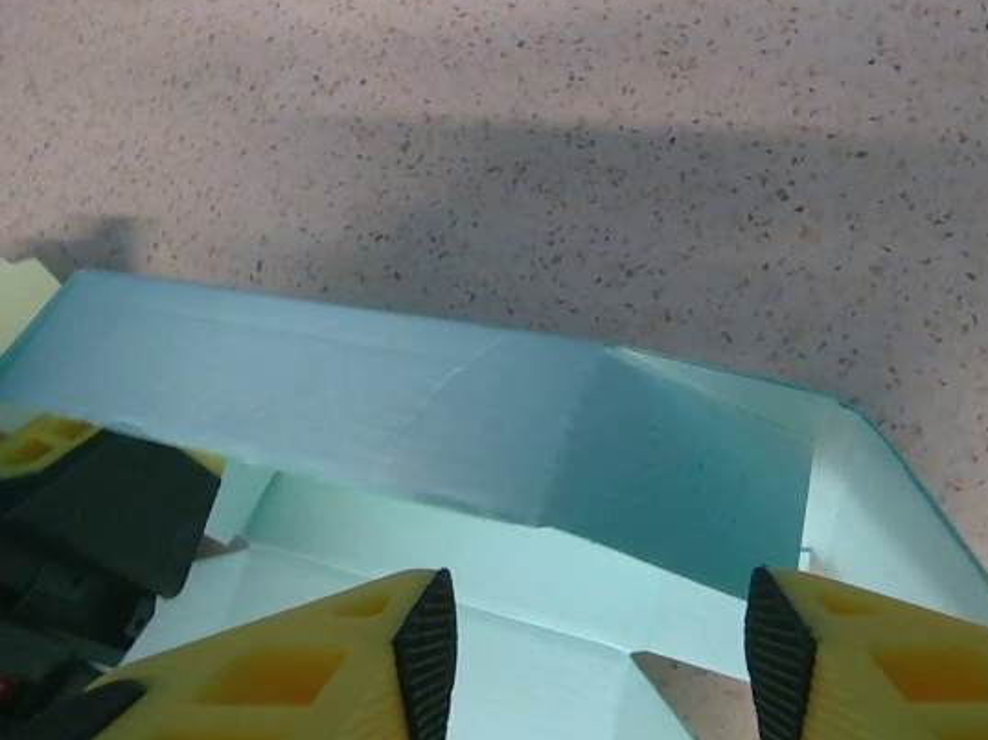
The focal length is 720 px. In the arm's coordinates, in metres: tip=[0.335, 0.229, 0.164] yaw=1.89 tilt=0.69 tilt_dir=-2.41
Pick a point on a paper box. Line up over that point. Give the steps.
Paper box: pixel (602, 492)
Going straight down, the gripper lands at: (658, 571)
Gap right in the image ≈ -0.009 m
Gap up in the image ≈ 0.014 m
Image right, in the arm's axes = (cos(yaw), sin(yaw)) = (cos(1.89), sin(1.89)) = (-0.314, 0.949)
Image up, in the arm's axes = (-sin(yaw), cos(yaw)) = (-0.949, -0.314)
Move = gap right × image right + gap up × image up = -0.009 × (-0.314, 0.949) + 0.014 × (-0.949, -0.314) = (-0.010, -0.013) m
Goal = tip + move = (0.335, 0.229) + (-0.010, -0.013) = (0.325, 0.216) m
Length of the move = √((-0.010)² + (-0.013)²) = 0.016 m
Already lined up (within 0.02 m)? 0.016 < 0.02, so yes
